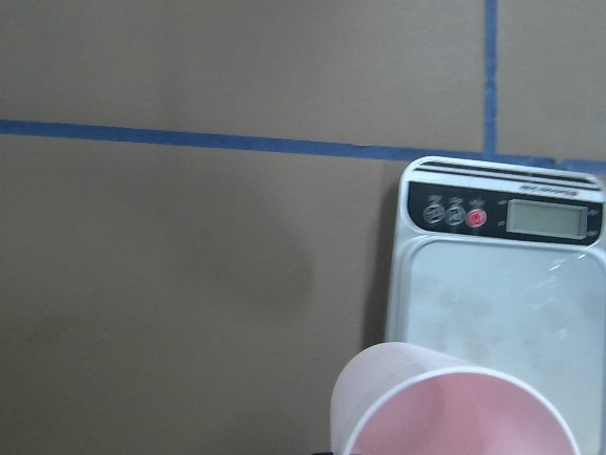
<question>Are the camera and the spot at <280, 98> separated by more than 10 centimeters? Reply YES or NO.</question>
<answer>YES.</answer>
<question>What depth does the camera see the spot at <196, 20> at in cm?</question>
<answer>Maybe 34.8 centimeters.</answer>
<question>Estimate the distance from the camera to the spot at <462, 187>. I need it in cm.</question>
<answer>Roughly 33.3 centimeters from the viewpoint.</answer>
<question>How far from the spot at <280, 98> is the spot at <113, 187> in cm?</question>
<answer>About 13.2 centimeters.</answer>
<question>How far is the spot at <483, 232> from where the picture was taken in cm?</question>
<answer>Looks like 33.2 centimeters.</answer>
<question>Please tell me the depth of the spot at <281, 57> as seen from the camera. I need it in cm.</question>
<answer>Around 35.1 centimeters.</answer>
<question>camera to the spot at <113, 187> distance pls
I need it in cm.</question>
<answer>Estimated at 33.7 centimeters.</answer>
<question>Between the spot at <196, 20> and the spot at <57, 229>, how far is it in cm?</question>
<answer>17.6 centimeters or so.</answer>
